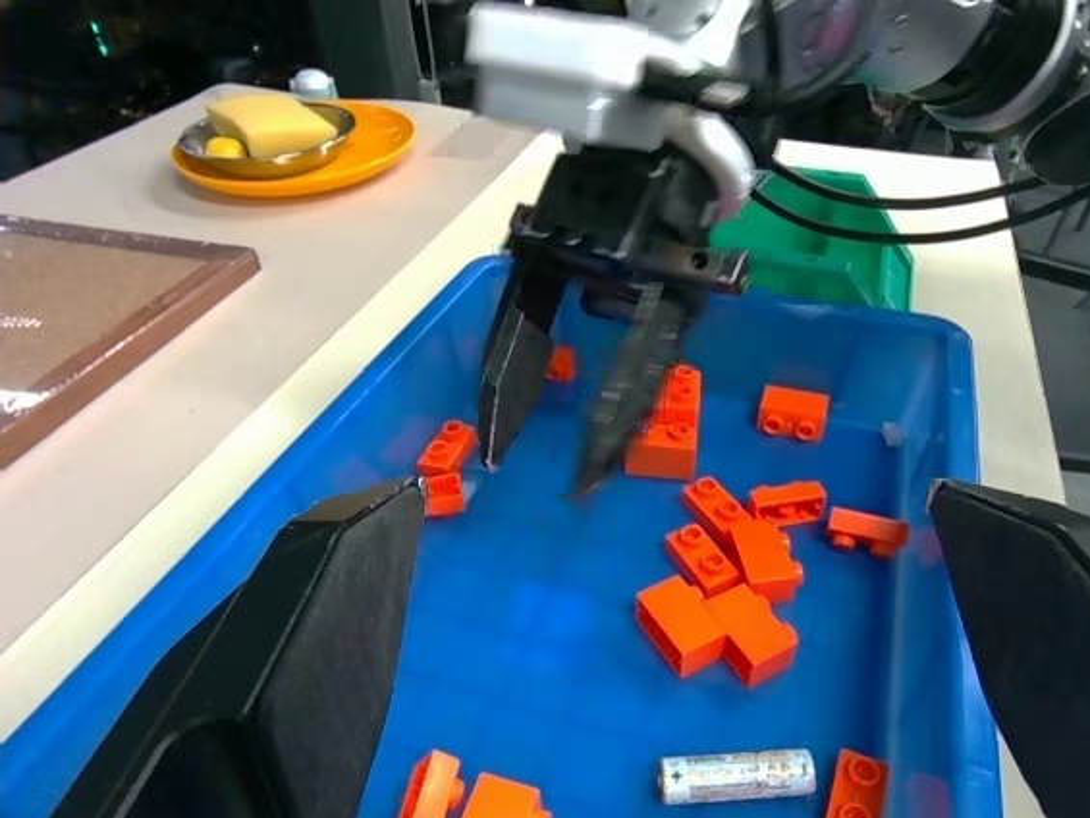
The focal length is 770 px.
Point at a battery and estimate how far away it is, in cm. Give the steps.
Location: (737, 774)
Endpoints: (658, 782), (814, 771)
Apparent size = √((814 − 658)² + (782 − 771)²) = 156 px
Actual size ≈ 4.7 cm
Distance from the camera = focal length × actual size / apparent size = 770 × 4.7 / 156 = 23.2 cm
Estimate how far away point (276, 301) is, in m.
0.471
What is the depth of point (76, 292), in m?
0.452
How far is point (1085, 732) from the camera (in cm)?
7.1
